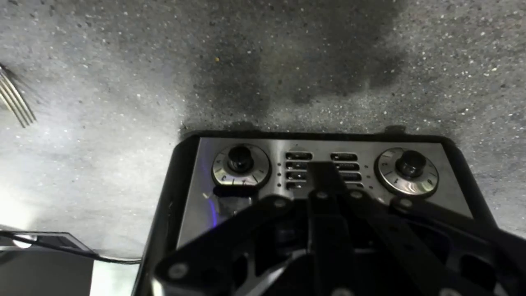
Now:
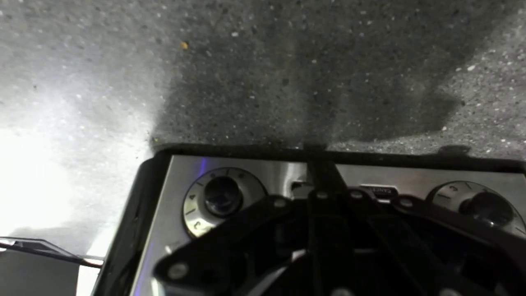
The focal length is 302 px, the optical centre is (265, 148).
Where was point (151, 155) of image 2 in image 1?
[181, 141]
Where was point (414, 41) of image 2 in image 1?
[356, 55]
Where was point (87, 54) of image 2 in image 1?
[153, 66]
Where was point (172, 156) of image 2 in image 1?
[200, 138]
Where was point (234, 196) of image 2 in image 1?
[247, 157]
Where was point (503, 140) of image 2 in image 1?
[425, 120]
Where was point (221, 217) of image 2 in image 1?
[240, 173]
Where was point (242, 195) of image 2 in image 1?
[253, 160]
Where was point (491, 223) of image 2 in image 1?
[413, 168]
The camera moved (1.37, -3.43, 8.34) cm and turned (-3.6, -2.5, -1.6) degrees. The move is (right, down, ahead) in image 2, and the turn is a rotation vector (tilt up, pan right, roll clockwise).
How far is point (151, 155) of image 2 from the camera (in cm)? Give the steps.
In image 1: (181, 141)
Lens distortion: small
Corrected for the turn = (181, 141) rotated by (3.6, 2.5, 1.6) degrees = (195, 120)
Shift in x = 195 − 151 = 44 px
Pixels from centre = 195 − 265 = -70 px
Depth = (focal length × move right − pixels from centre × move ahead) ÷ shift = (302 × 1.37 − (-70) × 8.34) ÷ 44 = (413.74 − (-583.8)) ÷ 44 = 997.54 ÷ 44 = 22.7 cm
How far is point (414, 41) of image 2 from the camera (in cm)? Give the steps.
In image 1: (356, 55)
Lens distortion: small
Corrected for the turn = (356, 55) rotated by (3.6, 2.5, 1.6) degrees = (376, 35)
Shift in x = 376 − 414 = -38 px
Pixels from centre = 376 − 265 = 111 px
Depth = (focal length × move right − pixels from centre × move ahead) ÷ shift = (302 × 1.37 − 111 × 8.34) ÷ (-38) = (413.74 − 925.74) ÷ (-38) = -512 ÷ (-38) = 13.5 cm
